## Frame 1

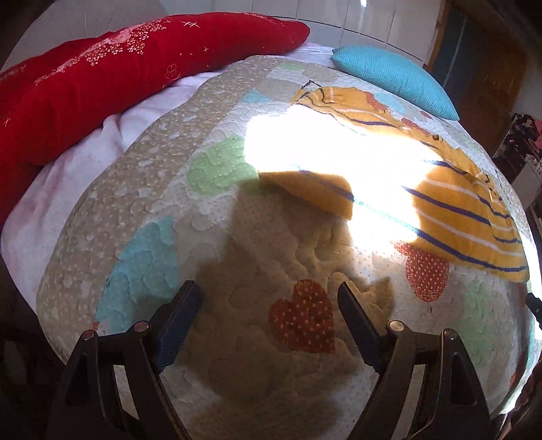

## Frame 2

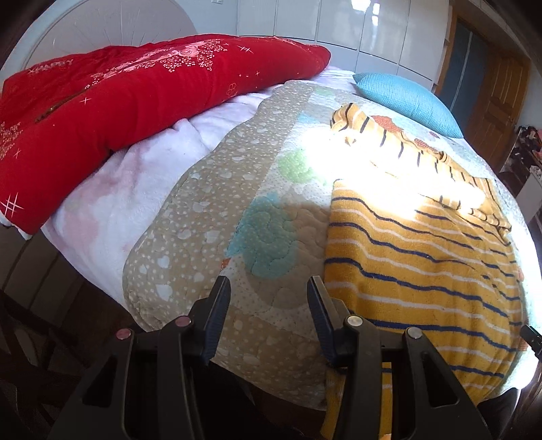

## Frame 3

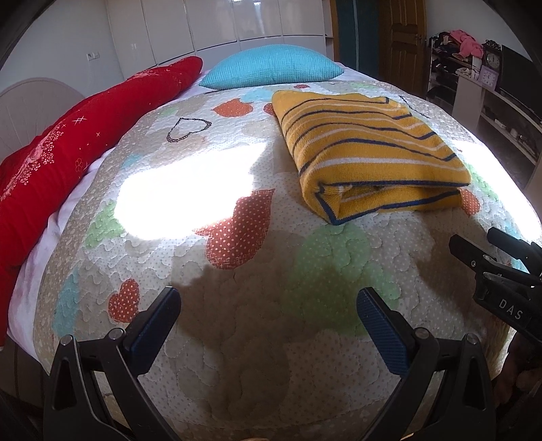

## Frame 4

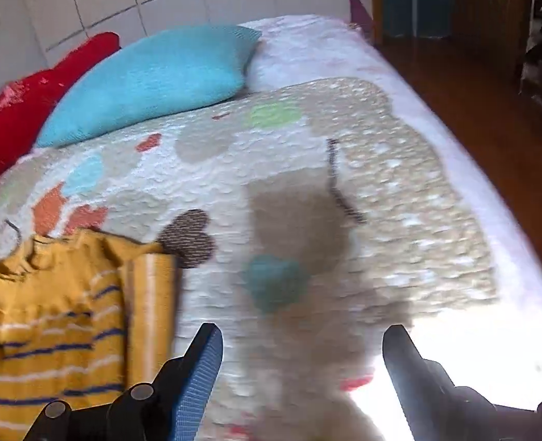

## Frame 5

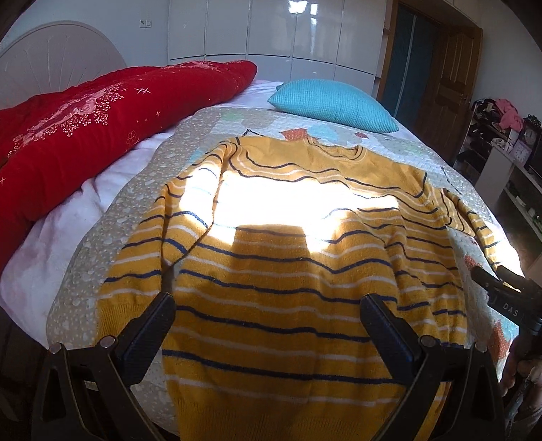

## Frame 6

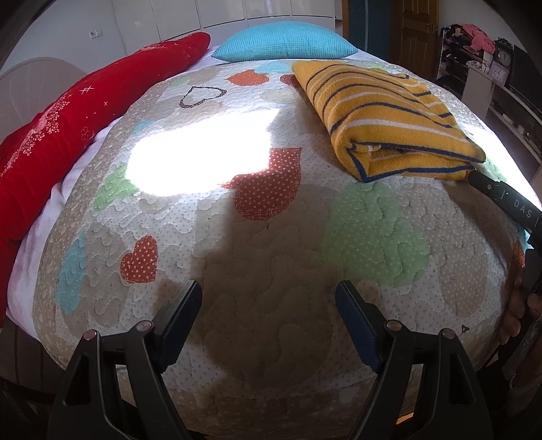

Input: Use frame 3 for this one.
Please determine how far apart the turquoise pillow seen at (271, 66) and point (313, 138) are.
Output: Approx. 479 mm
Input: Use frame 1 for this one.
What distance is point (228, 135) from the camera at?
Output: Approx. 211 mm
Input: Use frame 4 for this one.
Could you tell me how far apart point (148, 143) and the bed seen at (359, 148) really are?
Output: Approx. 306 mm
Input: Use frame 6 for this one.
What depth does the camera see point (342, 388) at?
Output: Approx. 87 mm
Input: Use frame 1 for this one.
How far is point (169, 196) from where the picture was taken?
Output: Approx. 154 mm
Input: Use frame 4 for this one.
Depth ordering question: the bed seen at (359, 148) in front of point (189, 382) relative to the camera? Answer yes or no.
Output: No
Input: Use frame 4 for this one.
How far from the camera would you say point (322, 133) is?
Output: Approx. 359 mm
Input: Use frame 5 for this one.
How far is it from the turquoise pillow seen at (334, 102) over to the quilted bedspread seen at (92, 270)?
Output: Approx. 702 mm
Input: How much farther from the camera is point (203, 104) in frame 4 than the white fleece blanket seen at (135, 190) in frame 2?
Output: 260 mm
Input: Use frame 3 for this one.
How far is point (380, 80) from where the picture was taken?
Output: Approx. 2194 mm
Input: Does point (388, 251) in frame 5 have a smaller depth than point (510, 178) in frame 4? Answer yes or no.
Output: Yes
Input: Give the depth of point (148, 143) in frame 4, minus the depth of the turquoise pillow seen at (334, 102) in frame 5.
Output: -134 mm
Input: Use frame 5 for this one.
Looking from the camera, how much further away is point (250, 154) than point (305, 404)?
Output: Approx. 278 mm
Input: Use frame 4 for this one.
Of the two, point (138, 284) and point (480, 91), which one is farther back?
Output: Point (480, 91)
